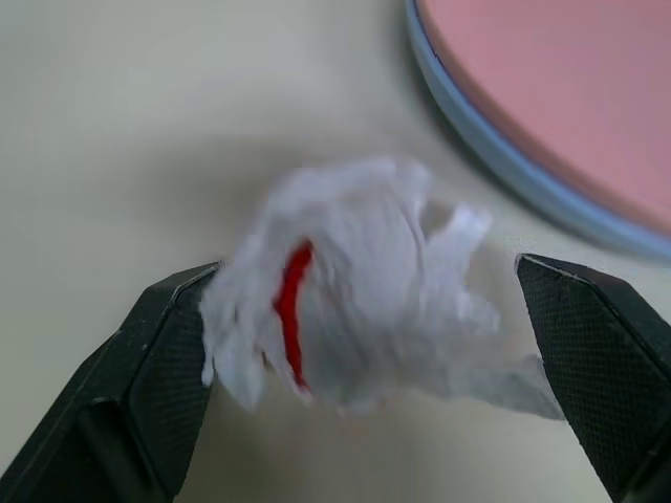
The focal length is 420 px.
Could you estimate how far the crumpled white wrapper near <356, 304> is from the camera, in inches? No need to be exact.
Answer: It's about 3 in away.
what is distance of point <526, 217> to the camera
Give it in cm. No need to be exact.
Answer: 13 cm or so.
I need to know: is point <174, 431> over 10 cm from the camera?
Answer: nope
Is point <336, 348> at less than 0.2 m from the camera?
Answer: yep
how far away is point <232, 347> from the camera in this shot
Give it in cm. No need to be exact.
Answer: I'd estimate 8 cm.
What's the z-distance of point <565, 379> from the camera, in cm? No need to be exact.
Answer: 8 cm, roughly.
